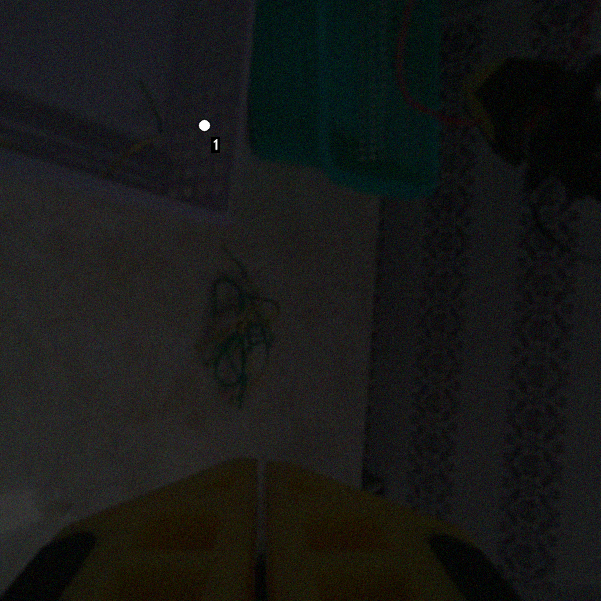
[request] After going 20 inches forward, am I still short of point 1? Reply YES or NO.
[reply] NO
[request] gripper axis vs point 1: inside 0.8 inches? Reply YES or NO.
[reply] NO
